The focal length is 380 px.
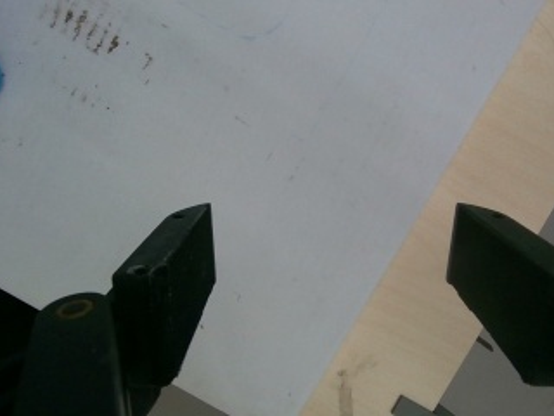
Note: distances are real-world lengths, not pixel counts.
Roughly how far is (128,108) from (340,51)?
0.641ft

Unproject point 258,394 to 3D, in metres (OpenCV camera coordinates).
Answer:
(-0.016, 0.172, 0.348)

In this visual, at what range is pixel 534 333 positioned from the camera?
0.07m

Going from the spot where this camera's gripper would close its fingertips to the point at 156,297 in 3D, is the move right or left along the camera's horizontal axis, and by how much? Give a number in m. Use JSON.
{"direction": "left", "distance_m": 0.037}

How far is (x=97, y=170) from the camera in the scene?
1.125 ft

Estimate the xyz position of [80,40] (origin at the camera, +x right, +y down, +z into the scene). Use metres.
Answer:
(-0.173, -0.148, 0.340)

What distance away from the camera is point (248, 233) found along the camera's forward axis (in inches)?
13.48

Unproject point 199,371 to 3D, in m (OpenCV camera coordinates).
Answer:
(-0.070, 0.150, 0.348)

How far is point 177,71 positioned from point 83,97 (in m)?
0.09

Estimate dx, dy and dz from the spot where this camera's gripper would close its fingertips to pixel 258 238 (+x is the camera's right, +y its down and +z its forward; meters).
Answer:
(-0.031, 0.021, 0.231)

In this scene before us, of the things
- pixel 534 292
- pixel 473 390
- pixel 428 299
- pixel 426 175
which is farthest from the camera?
pixel 473 390

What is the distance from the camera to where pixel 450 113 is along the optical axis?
1.101ft

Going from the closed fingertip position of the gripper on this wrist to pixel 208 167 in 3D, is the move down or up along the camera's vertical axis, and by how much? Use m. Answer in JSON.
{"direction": "up", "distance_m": 0.043}

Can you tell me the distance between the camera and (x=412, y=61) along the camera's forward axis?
0.34 m

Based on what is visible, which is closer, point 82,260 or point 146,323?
point 146,323

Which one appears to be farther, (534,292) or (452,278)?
(452,278)

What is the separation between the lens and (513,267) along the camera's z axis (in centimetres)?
7.6

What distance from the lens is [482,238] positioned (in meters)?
0.09

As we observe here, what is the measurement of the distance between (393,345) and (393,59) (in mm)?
271

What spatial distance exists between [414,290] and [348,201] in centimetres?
11.3

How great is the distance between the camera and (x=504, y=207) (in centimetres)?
35.9

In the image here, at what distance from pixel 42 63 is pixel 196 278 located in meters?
0.34

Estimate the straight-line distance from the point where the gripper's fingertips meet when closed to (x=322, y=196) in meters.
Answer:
0.23

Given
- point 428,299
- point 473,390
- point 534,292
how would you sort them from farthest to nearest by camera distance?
1. point 473,390
2. point 428,299
3. point 534,292

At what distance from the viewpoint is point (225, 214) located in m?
0.34

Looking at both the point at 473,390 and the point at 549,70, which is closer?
the point at 549,70

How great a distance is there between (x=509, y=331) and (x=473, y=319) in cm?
33.2
